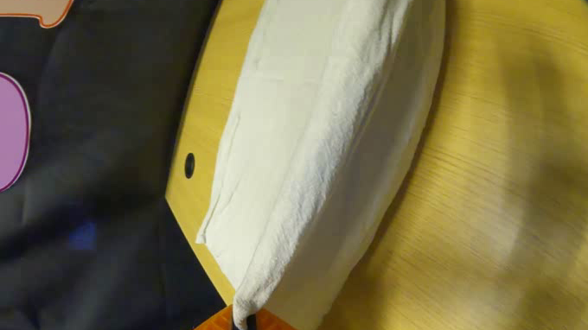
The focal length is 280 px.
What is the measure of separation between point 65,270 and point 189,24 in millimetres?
684

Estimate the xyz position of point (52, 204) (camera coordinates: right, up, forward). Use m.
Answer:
(-0.481, -0.076, 0.394)

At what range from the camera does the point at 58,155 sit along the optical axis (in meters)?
0.39

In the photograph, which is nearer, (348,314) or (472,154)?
(472,154)

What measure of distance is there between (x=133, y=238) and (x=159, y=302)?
0.723ft

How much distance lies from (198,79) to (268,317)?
56.6 centimetres

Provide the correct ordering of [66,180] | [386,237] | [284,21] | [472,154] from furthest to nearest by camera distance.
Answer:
[66,180] > [284,21] > [386,237] > [472,154]

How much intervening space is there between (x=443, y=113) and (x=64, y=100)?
1.872 feet

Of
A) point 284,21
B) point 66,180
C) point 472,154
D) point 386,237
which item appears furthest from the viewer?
point 66,180

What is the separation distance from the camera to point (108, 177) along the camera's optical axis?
483mm

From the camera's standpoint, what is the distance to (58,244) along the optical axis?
1.329 ft

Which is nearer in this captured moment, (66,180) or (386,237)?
(386,237)

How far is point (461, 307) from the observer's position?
0.14 meters

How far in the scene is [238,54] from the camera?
44.7 cm

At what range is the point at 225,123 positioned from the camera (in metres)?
0.44

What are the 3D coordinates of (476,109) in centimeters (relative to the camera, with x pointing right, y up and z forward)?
(12.5, 4.6, 15.5)

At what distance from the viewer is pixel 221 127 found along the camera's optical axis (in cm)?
45.2

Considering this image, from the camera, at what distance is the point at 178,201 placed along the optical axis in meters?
0.56

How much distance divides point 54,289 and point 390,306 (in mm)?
674

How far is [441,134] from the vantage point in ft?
0.57

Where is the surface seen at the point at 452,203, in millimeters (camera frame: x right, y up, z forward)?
(107, -25, 162)

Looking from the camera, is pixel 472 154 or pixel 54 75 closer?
pixel 472 154

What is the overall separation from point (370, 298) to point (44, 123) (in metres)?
0.59
